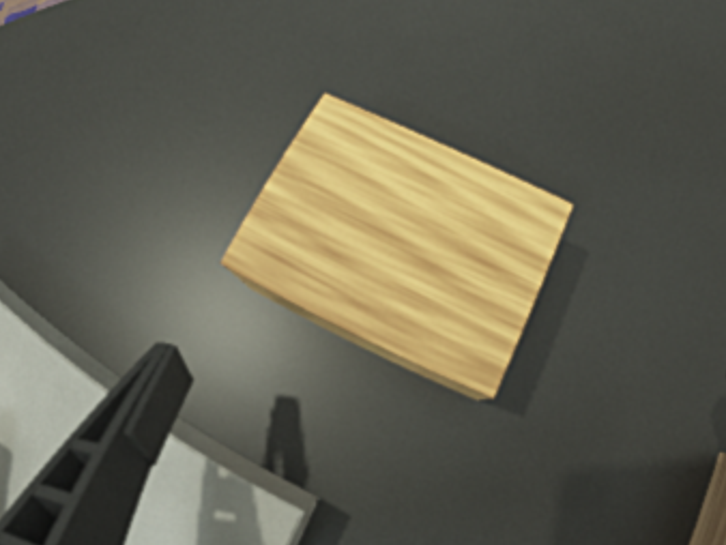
I'm wondering how far the block at x=400, y=245 is from the point at x=318, y=271. Measure in inches. Use a full sentence.
Answer:
Measured point to point, the point at x=318, y=271 and the block at x=400, y=245 are 0.8 in apart.
I'm wondering how far the point at x=48, y=260 is from the point at x=202, y=181. Measure in inches. Use a full sentence.
Answer:
Measured point to point, the point at x=202, y=181 and the point at x=48, y=260 are 2.4 in apart.
I'm wondering how far the point at x=366, y=387 is from the point at x=411, y=408. Measure in inches. Use a full sentence.
Answer:
Measured point to point, the point at x=411, y=408 and the point at x=366, y=387 are 0.5 in apart.
I'm wondering how far the point at x=634, y=50 is from the point at x=523, y=355. Measure in inches. Use a full sentence.
Answer:
Measured point to point, the point at x=523, y=355 and the point at x=634, y=50 are 4.7 in apart.
What's the depth to the point at x=523, y=355? Measure in inches. Use a full sentence.
Answer:
The estimated depth of the point at x=523, y=355 from the camera is 5.7 in.
please estimate depth for the block at x=400, y=245
Measure in inches. Use a full sentence.
Answer:
The range from the camera to the block at x=400, y=245 is 4.9 in.
nearer the camera? the point at x=318, y=271 or the point at x=202, y=181
Use a full sentence.
Answer:
Out of the point at x=318, y=271 and the point at x=202, y=181, closest to the camera is the point at x=318, y=271.
